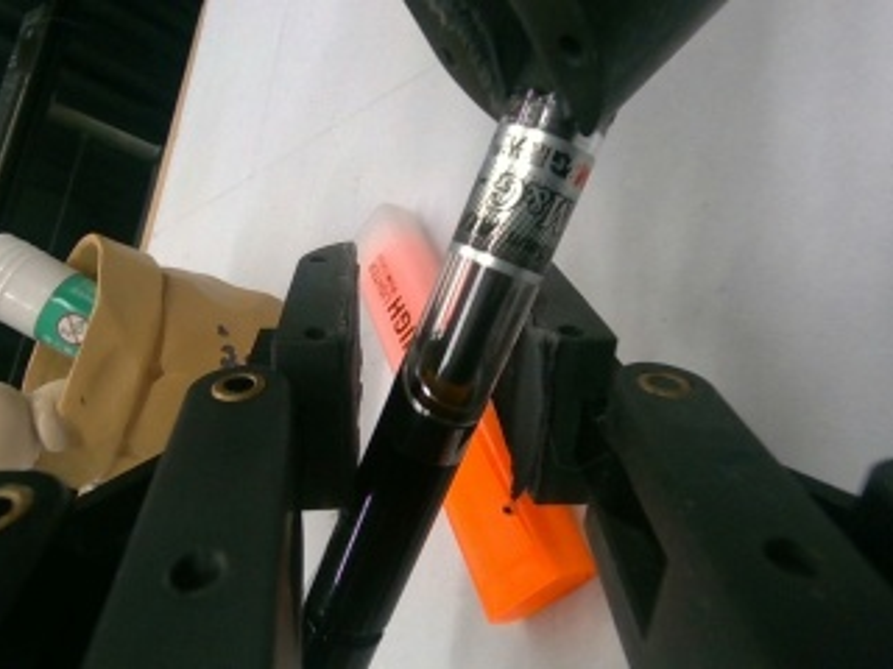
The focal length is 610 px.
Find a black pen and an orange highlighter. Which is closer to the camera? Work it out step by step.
Black pen: at (537, 163), depth ~ 6.6 cm
Orange highlighter: at (520, 539), depth ~ 11.7 cm
Compare the depths: 6.6 < 11.7
Closer: black pen
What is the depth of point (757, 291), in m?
0.11
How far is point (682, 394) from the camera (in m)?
0.07
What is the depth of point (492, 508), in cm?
12.3
